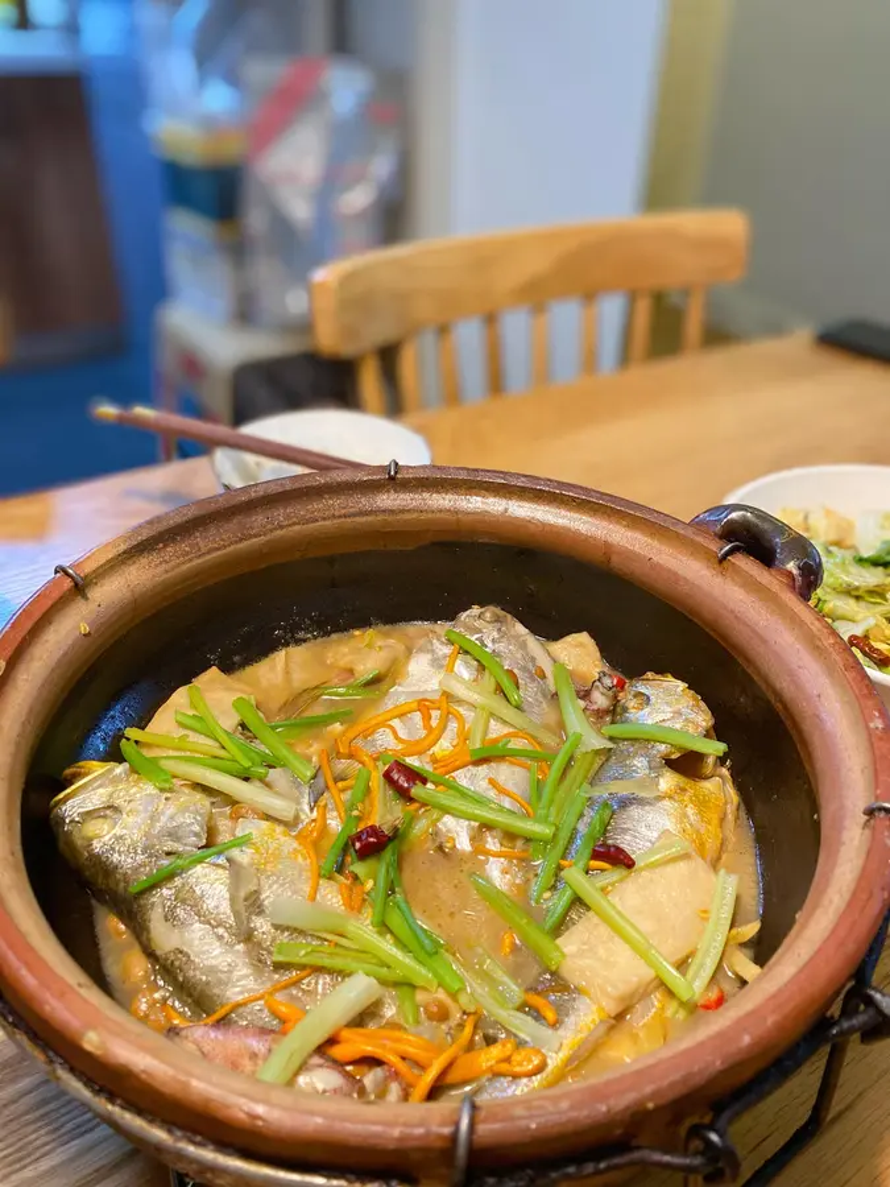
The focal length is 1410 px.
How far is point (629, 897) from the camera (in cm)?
50.0
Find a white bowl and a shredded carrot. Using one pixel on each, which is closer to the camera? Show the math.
White bowl: at (319, 439), depth: about 75.0 cm
Shredded carrot: at (257, 996), depth: about 47.5 cm
Depths: 47.5 < 75.0
Closer: shredded carrot
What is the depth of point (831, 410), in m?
0.911
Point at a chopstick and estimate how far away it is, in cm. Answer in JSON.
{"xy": [216, 435], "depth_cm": 67.2}
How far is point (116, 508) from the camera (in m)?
0.762
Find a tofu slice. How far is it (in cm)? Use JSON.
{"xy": [654, 917], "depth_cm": 49.7}
